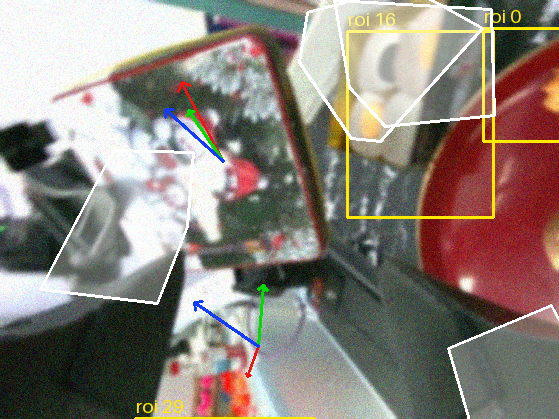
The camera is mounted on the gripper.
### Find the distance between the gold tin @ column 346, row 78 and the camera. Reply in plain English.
46.9 centimetres.

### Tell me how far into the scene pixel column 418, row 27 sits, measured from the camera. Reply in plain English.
Looks like 37.4 centimetres.

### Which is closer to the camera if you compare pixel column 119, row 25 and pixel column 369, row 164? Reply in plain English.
pixel column 369, row 164

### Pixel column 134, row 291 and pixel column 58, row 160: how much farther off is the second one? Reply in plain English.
Looks like 22.0 centimetres.

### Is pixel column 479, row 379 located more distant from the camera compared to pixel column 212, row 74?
No.

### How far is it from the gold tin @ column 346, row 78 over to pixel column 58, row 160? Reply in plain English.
About 36.0 centimetres.

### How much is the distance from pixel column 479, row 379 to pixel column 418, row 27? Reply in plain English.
40.2 centimetres

